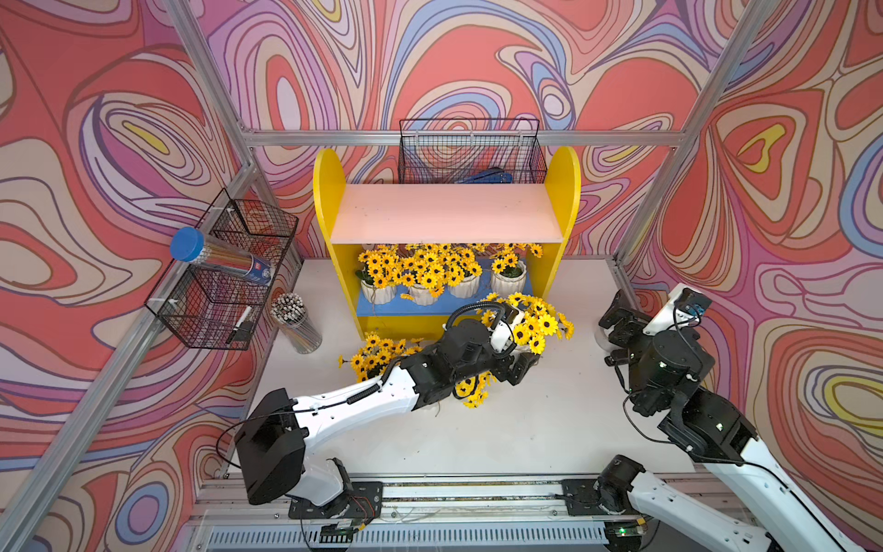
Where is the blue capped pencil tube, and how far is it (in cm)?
(189, 244), 63.4 cm
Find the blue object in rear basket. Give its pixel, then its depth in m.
(495, 175), 0.904 m
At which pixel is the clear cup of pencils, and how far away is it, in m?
(289, 311), 0.849 m
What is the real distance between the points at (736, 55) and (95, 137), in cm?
126.1
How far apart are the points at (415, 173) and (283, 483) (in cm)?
84.8
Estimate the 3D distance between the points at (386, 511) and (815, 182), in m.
1.05
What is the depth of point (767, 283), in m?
0.70
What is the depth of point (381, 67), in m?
0.81
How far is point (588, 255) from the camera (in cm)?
126.8
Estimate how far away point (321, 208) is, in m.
0.65
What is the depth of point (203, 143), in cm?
78.4
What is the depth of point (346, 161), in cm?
98.3
